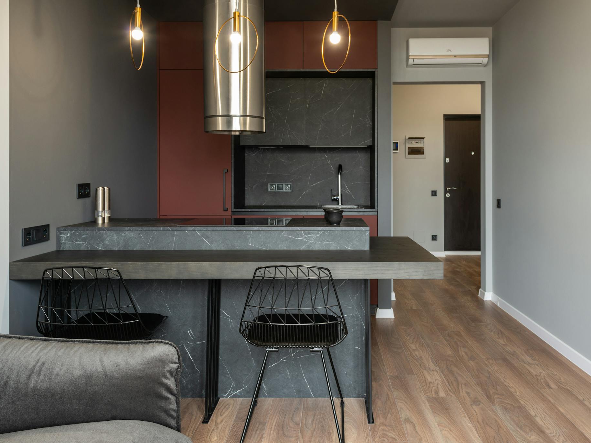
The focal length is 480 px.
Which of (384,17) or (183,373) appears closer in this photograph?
(183,373)

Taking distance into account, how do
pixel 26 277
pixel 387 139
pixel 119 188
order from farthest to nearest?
1. pixel 387 139
2. pixel 119 188
3. pixel 26 277

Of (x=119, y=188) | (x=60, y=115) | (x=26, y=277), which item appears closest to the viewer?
(x=26, y=277)

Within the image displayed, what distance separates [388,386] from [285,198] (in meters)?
2.44

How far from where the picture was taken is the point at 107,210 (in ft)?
9.87

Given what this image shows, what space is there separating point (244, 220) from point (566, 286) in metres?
2.21

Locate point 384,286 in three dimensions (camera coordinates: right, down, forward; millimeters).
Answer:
(789, 584, 4295)

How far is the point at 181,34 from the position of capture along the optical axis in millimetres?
4253

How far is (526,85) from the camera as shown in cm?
387

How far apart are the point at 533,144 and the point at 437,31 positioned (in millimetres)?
1602

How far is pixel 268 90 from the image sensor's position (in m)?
4.40

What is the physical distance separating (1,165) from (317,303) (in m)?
1.66

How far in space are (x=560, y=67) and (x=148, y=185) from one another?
10.7 ft

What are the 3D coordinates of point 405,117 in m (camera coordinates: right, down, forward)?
(1.65, -1.56, 7.20)

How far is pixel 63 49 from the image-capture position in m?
2.68

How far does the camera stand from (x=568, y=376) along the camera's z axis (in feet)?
9.56

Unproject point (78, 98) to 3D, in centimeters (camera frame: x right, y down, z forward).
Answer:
(-129, -73, 285)

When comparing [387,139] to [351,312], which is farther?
[387,139]

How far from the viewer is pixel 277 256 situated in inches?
95.5

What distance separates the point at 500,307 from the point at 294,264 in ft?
10.4

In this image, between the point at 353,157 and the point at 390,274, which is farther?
the point at 353,157

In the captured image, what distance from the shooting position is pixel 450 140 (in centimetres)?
729

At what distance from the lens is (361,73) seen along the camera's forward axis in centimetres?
425
